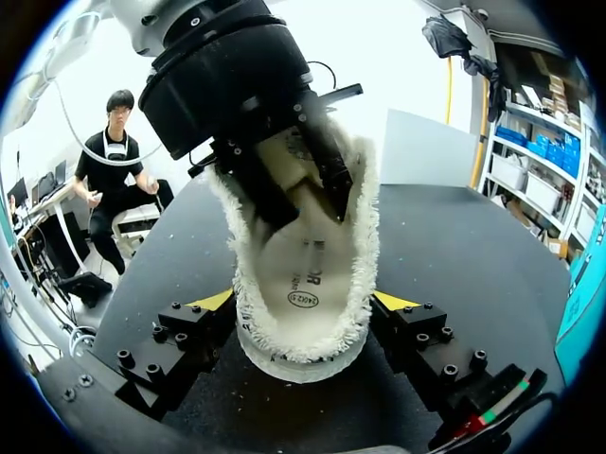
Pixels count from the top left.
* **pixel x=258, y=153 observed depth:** 12 centimetres
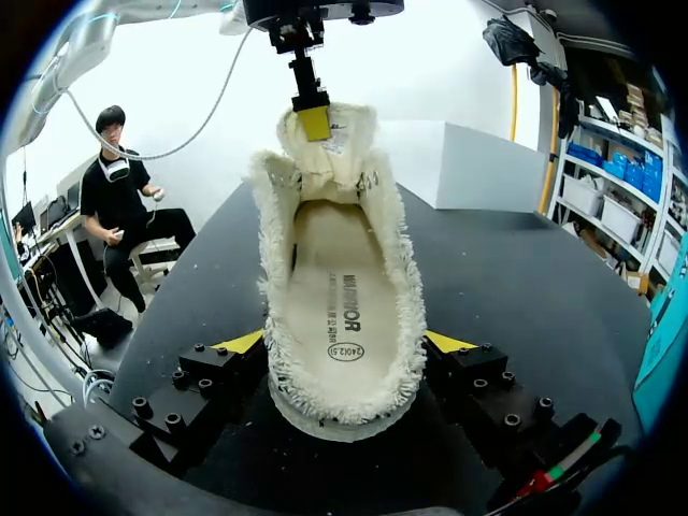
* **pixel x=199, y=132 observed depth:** 114 centimetres
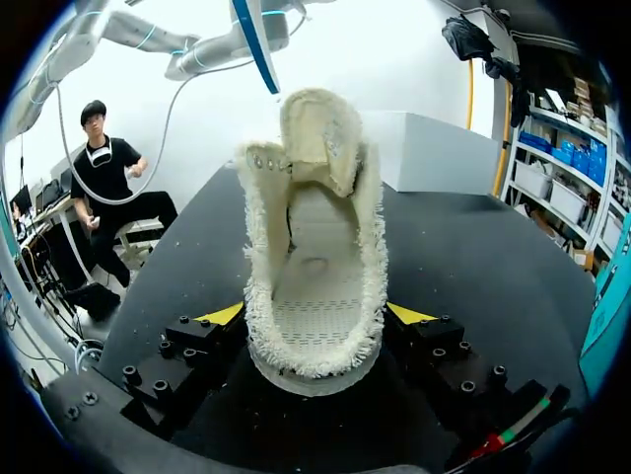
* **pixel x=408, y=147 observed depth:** 30 centimetres
